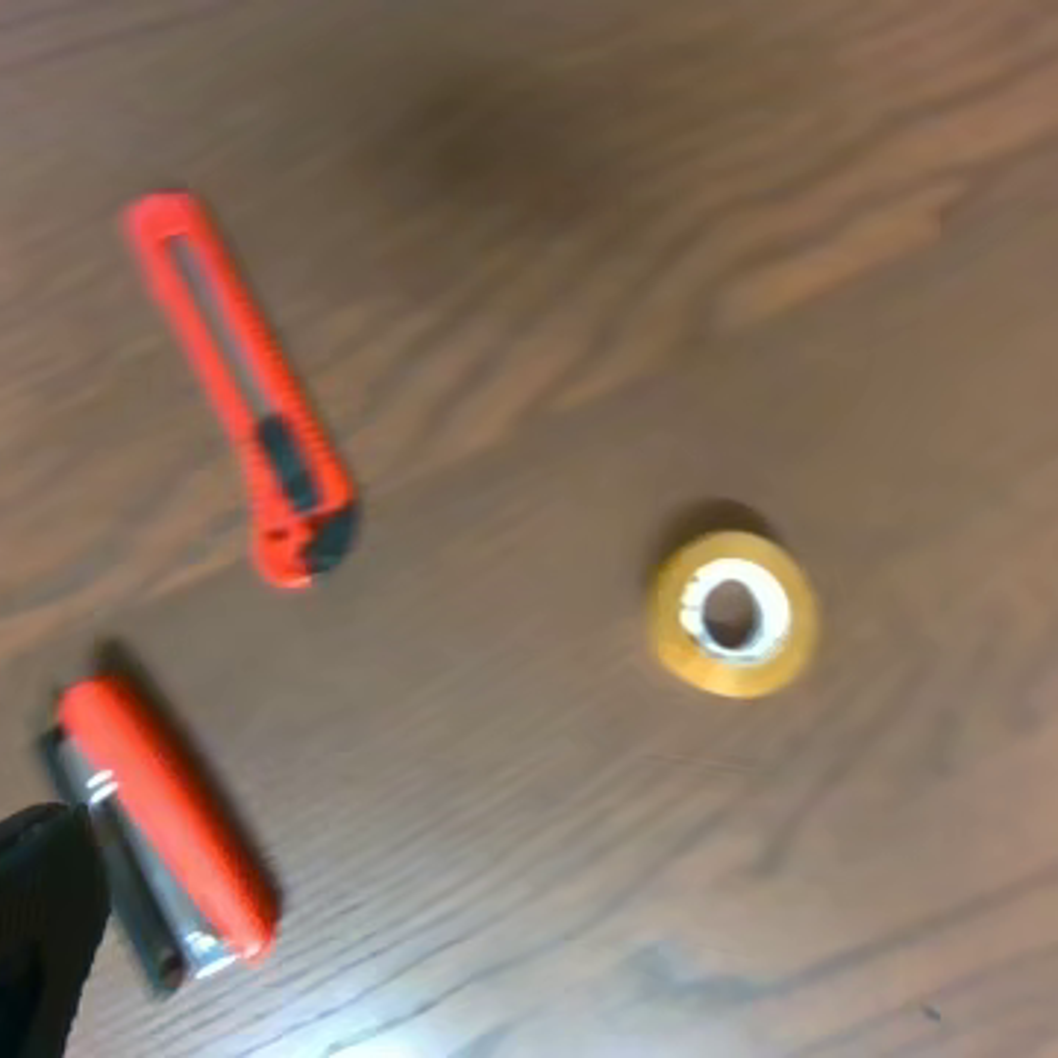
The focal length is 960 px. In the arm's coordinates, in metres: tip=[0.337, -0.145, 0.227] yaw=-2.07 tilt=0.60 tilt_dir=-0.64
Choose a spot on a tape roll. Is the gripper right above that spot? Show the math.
Tape roll: pixel (745, 662)
Going straight down, the gripper lands at: (493, 736)
Offset right in the picture ≈ 0.084 m
Offset up in the picture ≈ 0.025 m
Picture right, in the arm's axes = (cos(yaw), sin(yaw)) = (cos(-2.07), sin(-2.07)) = (-0.479, -0.878)
Picture up, in the arm's axes = (-sin(yaw), cos(yaw)) = (0.878, -0.479)
Move = offset right × picture right + offset up × picture up = 0.084 × (-0.479, -0.878) + 0.025 × (0.878, -0.479) = (-0.018, -0.086) m
Goal = tip + move = (0.337, -0.145) + (-0.018, -0.086) = (0.319, -0.231) m
Distance to move = √((-0.018)² + (-0.086)²) = 0.088 m
Lined up (within 0.02 m)? 0.088 ≥ 0.02, so no
